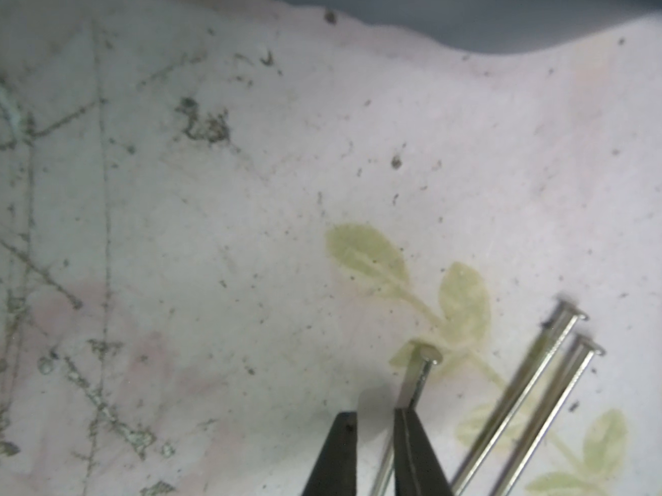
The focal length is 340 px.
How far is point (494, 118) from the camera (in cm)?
8.5
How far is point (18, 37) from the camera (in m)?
0.077
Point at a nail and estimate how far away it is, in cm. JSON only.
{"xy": [569, 316], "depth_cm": 9.6}
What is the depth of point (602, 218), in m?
0.091
